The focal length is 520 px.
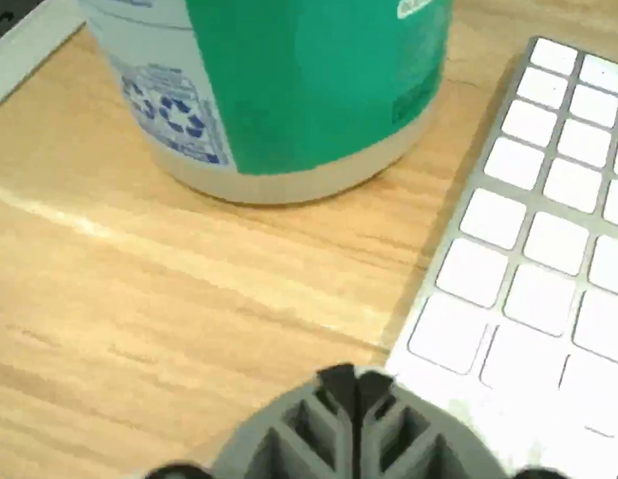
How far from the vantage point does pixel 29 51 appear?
8.67 inches

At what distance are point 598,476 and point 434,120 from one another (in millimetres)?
121

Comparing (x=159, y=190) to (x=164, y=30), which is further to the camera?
(x=159, y=190)

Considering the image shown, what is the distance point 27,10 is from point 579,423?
11.09 inches

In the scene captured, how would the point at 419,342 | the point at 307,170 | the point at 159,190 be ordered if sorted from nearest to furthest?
the point at 419,342, the point at 307,170, the point at 159,190

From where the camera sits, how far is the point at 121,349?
0.461ft

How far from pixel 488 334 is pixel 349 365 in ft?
0.121

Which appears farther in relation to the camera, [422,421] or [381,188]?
[381,188]

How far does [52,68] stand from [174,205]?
0.099m

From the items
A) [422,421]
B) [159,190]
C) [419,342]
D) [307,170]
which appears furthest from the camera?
[159,190]

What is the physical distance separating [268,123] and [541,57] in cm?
11.2

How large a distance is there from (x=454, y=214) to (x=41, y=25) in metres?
0.207

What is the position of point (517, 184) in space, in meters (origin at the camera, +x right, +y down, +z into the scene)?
(0.061, -0.016, 0.148)

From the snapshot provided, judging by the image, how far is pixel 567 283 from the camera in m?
0.130

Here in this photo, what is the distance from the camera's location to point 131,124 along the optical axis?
0.189 m

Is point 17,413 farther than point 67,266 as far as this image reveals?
No

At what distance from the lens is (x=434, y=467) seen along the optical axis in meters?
0.091

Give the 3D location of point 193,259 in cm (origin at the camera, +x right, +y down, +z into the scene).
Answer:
(-3.4, 0.6, 15.4)

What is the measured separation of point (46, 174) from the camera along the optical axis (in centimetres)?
17.9

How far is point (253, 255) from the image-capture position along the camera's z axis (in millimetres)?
153

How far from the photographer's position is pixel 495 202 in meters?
0.145

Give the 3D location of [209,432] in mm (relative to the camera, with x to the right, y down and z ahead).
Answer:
(-25, 47, 126)

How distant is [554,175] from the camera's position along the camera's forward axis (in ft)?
0.487
